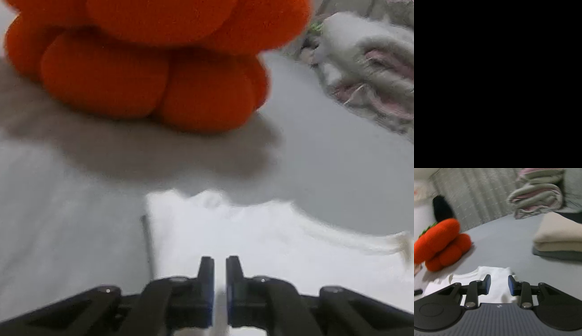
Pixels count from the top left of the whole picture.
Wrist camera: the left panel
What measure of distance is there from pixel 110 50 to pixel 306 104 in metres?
0.504

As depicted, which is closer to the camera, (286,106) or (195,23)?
(195,23)

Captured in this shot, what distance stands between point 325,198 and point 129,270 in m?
0.242

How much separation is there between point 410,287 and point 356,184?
187 mm

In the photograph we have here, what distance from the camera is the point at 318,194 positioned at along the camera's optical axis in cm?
35.1

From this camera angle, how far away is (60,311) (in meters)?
0.076

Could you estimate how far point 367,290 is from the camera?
0.233 meters

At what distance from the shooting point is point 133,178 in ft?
0.867

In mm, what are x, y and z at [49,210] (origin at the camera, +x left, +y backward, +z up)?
(103, -202, -26)

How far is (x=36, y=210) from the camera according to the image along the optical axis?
0.196 m

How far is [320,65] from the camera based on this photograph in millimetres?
1146

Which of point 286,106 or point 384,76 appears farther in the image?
point 384,76

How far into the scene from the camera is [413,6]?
89.9 cm

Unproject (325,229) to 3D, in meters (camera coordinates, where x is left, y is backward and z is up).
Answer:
(-0.105, -0.284, -0.054)

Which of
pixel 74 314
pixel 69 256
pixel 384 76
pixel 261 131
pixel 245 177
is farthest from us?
pixel 384 76

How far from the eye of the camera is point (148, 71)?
1.009 ft

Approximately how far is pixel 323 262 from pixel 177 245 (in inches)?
4.76
